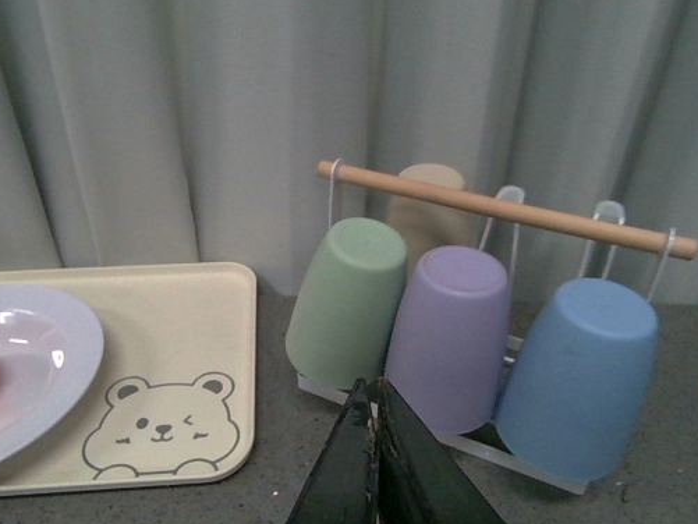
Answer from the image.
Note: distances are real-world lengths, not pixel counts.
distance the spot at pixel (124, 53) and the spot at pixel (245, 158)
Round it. About 0.13 m
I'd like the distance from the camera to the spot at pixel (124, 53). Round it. About 0.44 m
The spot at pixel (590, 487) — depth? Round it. About 0.40 m
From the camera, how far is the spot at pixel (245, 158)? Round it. About 0.51 m
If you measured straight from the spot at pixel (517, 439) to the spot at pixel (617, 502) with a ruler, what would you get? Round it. About 0.11 m
